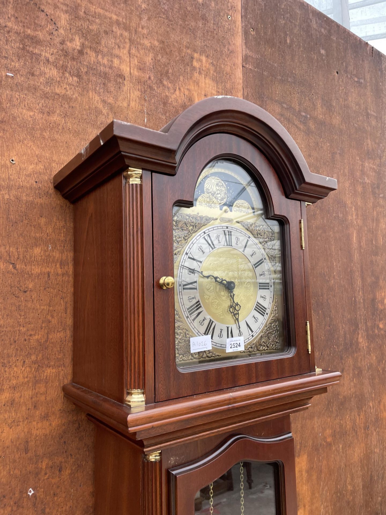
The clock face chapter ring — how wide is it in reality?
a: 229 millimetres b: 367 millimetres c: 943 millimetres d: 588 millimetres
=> a
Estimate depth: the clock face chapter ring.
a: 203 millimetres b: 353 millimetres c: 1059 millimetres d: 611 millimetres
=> c
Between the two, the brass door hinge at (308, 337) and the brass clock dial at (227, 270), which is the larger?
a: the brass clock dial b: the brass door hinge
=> a
